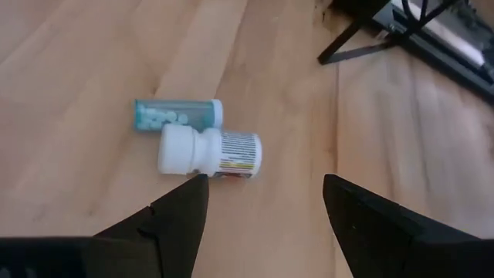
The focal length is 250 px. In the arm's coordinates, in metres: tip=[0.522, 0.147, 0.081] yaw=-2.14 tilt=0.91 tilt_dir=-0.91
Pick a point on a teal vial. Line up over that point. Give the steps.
Teal vial: pixel (177, 113)
Spot straight below the gripper: (210, 217)
Gap right in the picture ~ -0.035 m
Gap up in the picture ~ 0.069 m
Picture right, in the arm's axes = (cos(yaw), sin(yaw)) = (cos(-2.14), sin(-2.14)) = (-0.539, -0.842)
Picture up, in the arm's axes = (-sin(yaw), cos(yaw)) = (0.842, -0.539)
Move = gap right * picture right + gap up * picture up = -0.035 * (-0.539, -0.842) + 0.069 * (0.842, -0.539) = (0.077, -0.008) m
New position = tip + move = (0.522, 0.147) + (0.077, -0.008) = (0.599, 0.139) m
Distance to move = sqrt(0.077**2 + (-0.008)**2) = 0.077 m
Lined up already (within 0.02 m)? 0.077 >= 0.02, so no
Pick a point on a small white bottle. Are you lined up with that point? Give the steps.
Small white bottle: pixel (208, 151)
Spot straight below the gripper: (210, 217)
Gap right in the picture ~ -0.013 m
Gap up in the picture ~ 0.037 m
Picture right, in the arm's axes = (cos(yaw), sin(yaw)) = (cos(-2.14), sin(-2.14)) = (-0.539, -0.842)
Picture up, in the arm's axes = (-sin(yaw), cos(yaw)) = (0.842, -0.539)
Move = gap right * picture right + gap up * picture up = -0.013 * (-0.539, -0.842) + 0.037 * (0.842, -0.539) = (0.038, -0.009) m
New position = tip + move = (0.522, 0.147) + (0.038, -0.009) = (0.560, 0.138) m
Distance to move = sqrt(0.038**2 + (-0.009)**2) = 0.039 m
Lined up (within 0.02 m)? 0.039 >= 0.02, so no
